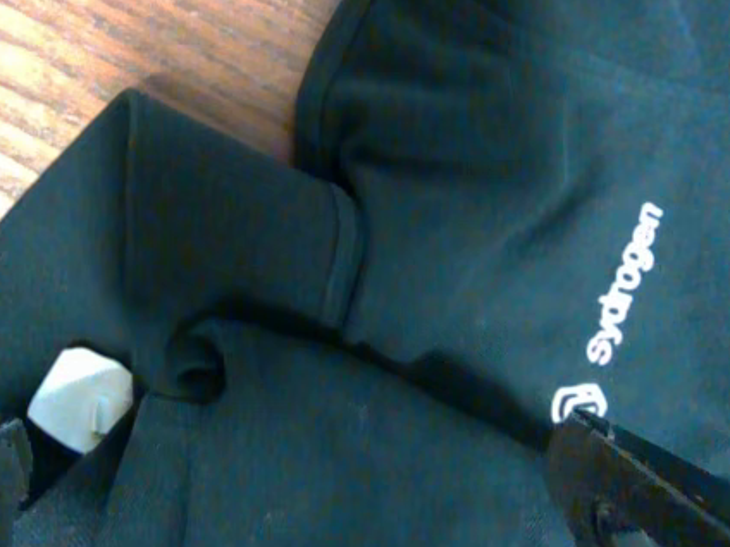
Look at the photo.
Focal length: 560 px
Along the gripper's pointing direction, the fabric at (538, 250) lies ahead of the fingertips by 0.111 m.
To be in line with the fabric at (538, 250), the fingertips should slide 0.090 m right.
